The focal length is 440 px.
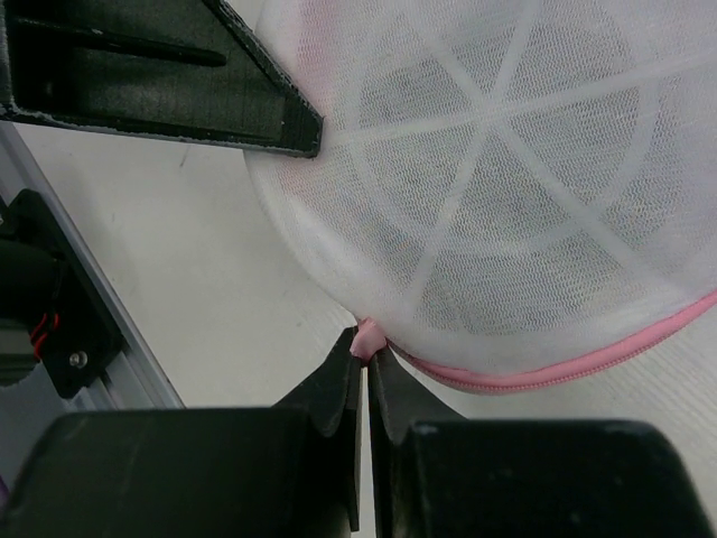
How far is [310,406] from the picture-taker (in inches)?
3.23

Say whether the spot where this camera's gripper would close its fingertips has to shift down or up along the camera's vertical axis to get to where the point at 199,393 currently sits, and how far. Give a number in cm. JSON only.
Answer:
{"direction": "down", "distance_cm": 6.6}

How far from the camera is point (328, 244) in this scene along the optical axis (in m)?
0.136

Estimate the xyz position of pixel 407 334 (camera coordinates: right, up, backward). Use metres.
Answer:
(0.012, -0.017, -0.132)

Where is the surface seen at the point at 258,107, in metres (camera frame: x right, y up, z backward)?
(-0.032, 0.050, -0.130)

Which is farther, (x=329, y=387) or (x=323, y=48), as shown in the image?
(x=323, y=48)

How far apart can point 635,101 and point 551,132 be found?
22 millimetres

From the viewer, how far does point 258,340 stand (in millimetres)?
305

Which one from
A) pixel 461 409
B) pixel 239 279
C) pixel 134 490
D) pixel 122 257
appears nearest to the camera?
pixel 134 490

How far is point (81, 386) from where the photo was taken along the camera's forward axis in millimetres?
341

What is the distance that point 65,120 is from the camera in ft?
0.376

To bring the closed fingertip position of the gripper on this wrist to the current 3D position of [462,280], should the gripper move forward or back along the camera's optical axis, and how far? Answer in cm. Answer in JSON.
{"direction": "back", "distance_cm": 2.1}

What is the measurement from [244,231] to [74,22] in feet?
0.699

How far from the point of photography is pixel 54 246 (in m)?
0.377

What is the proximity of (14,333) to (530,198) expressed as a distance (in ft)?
1.359

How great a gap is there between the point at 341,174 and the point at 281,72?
0.034 m

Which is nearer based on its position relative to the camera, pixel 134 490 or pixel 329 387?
pixel 134 490

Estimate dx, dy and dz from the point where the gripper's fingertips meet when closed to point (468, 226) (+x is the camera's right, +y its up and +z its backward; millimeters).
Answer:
(31, 32, 22)

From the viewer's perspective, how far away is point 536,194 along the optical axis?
0.404 ft

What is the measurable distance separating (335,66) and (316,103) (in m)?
0.012

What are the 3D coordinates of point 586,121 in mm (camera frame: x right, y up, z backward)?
(60, 42, -120)

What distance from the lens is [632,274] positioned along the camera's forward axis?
0.117 m

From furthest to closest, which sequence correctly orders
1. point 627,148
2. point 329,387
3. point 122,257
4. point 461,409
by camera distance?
1. point 122,257
2. point 461,409
3. point 627,148
4. point 329,387

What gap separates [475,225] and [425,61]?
51mm

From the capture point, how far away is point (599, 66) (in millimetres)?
119

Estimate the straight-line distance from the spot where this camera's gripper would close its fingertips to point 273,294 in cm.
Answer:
17.0
